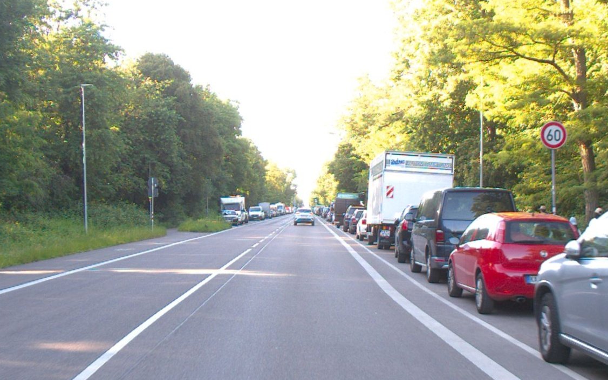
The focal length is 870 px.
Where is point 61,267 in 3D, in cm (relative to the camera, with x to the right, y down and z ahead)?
(-672, 203, 2400)

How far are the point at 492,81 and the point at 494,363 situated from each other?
3449 centimetres

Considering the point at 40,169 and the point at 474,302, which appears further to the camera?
the point at 40,169

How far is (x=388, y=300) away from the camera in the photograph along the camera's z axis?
14.9 metres

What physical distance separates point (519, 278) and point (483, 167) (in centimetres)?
3227

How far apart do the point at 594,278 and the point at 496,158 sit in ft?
111

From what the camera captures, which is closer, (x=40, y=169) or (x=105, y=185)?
(x=40, y=169)

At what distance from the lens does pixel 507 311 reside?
13.6 metres

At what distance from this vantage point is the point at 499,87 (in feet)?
127

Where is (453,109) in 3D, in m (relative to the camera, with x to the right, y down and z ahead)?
(8.06, -4.12, 47.15)

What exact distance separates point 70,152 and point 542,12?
32886 mm

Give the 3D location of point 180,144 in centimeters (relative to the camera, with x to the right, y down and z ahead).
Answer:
(-1056, -370, 7435)

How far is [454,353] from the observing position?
31.3 ft

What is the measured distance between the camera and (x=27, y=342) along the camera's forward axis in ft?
32.9

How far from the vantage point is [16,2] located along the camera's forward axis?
30703mm

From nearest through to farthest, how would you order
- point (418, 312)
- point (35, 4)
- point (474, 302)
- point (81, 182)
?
1. point (418, 312)
2. point (474, 302)
3. point (35, 4)
4. point (81, 182)

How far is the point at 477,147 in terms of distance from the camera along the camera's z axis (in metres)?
45.3

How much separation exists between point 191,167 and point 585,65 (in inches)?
1801

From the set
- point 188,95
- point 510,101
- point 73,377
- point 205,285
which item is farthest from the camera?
point 188,95

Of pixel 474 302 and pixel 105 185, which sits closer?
pixel 474 302

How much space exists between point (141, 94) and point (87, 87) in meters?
16.8

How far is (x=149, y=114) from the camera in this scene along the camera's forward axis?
2897 inches

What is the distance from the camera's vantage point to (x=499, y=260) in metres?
12.8
